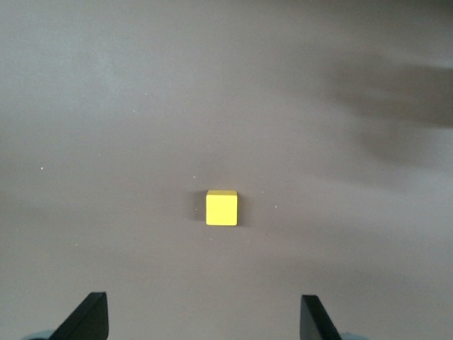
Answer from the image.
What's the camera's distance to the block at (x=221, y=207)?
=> 0.524 m
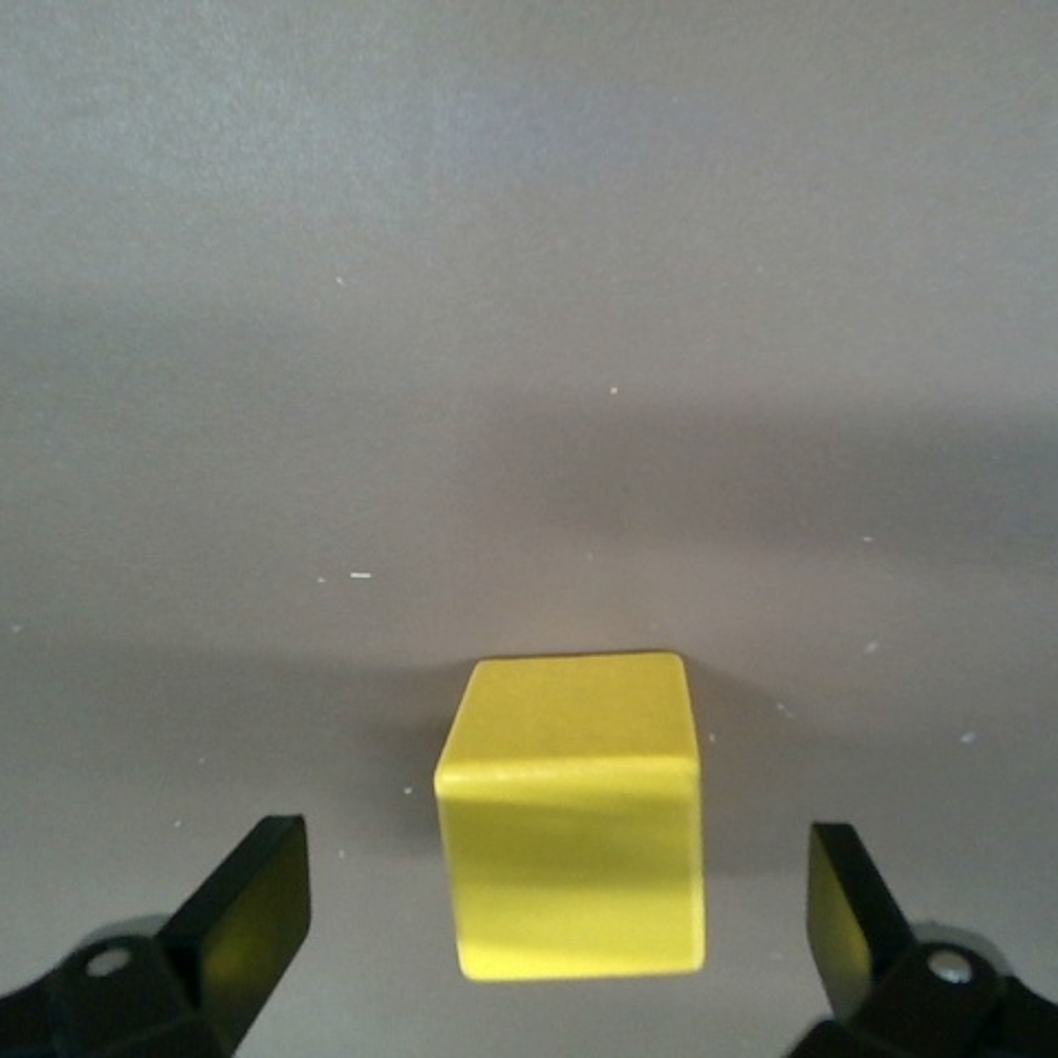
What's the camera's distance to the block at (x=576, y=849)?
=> 0.160 m
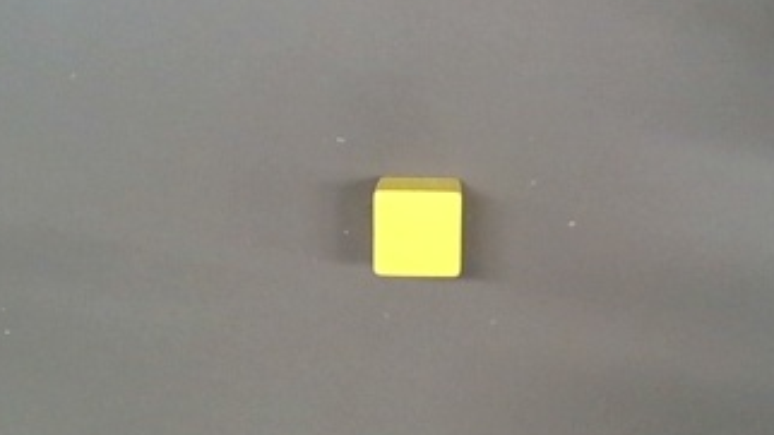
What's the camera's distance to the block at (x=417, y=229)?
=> 0.526 m
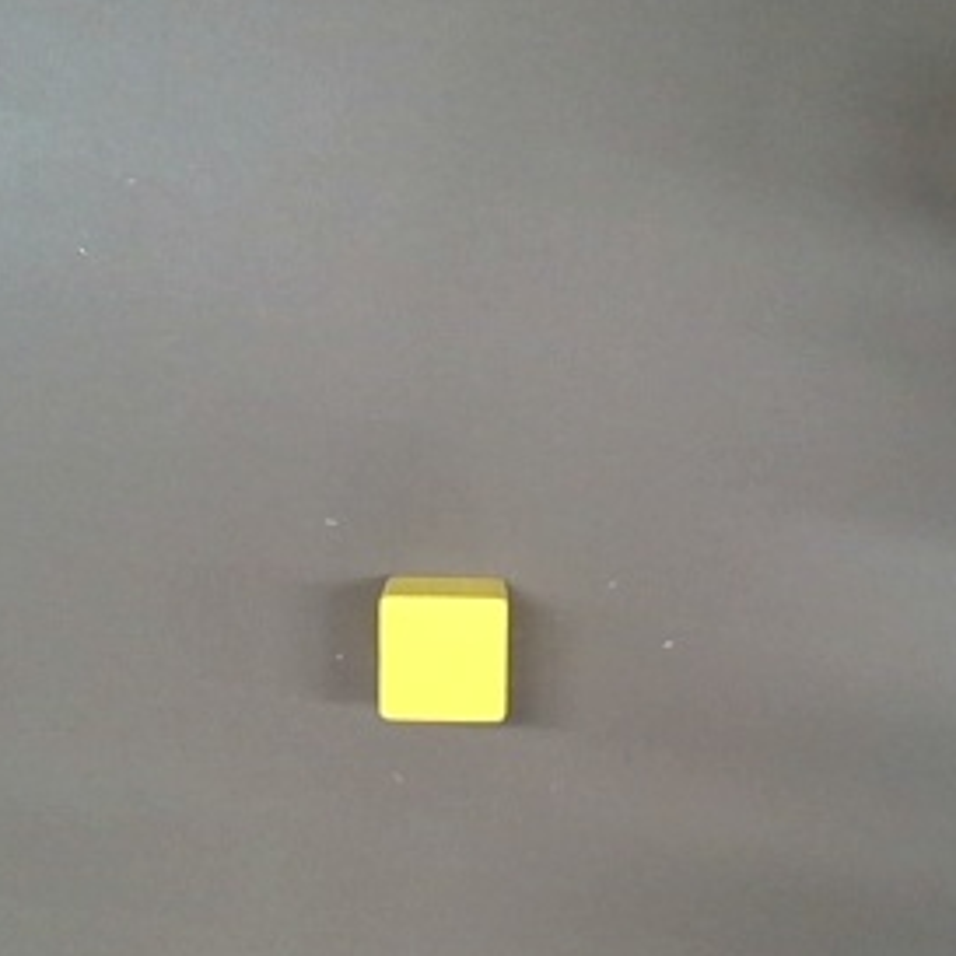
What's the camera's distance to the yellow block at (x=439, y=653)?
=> 0.526 m
